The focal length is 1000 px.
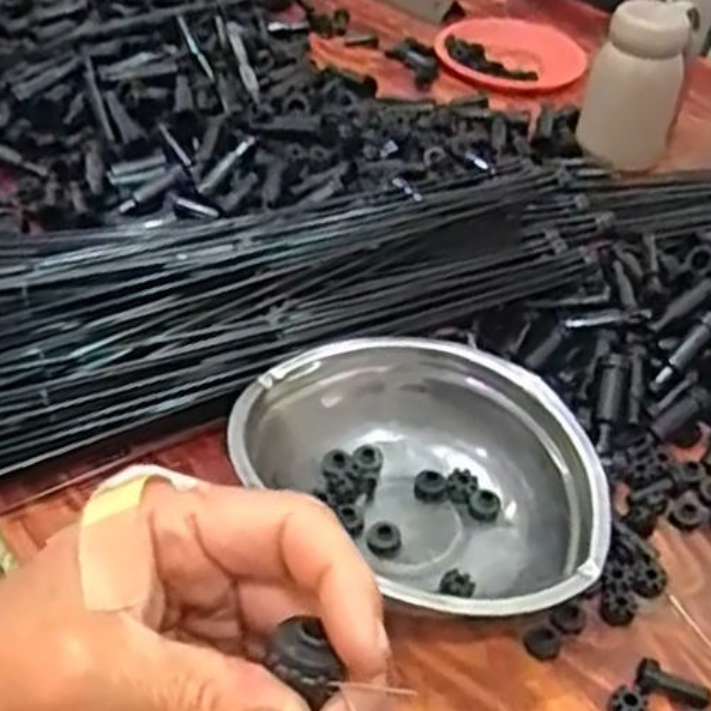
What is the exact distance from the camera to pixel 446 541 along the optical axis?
1.926 feet

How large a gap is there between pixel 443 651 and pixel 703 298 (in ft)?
1.130

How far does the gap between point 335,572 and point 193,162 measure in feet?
2.173

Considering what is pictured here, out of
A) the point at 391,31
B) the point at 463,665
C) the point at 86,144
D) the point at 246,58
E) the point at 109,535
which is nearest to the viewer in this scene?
the point at 109,535

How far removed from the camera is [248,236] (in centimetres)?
69.3

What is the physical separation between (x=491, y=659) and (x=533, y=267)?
0.286 m

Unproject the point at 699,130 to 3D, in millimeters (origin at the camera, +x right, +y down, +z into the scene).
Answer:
(356, -233, 1040)

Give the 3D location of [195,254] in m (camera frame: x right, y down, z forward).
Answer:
(-0.108, -0.068, 0.680)

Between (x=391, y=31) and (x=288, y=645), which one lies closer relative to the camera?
(x=288, y=645)

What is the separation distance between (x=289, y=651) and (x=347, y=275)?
464 millimetres

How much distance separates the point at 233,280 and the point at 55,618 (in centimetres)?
44.6

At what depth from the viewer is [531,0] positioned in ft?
4.277

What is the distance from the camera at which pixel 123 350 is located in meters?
0.639

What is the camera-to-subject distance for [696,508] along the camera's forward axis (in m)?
0.615

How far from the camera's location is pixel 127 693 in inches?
9.02

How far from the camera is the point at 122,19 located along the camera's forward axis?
39.16 inches

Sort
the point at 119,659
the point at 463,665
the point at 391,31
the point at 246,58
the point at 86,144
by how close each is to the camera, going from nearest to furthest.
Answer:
the point at 119,659, the point at 463,665, the point at 86,144, the point at 246,58, the point at 391,31

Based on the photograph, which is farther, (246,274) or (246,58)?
(246,58)

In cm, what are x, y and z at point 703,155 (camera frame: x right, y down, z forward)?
(35.1, -20.1, 101.1)

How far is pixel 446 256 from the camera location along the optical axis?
70.3cm

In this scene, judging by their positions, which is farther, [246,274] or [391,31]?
[391,31]

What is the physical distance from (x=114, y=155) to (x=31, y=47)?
0.199 metres

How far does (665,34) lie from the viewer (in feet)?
2.936
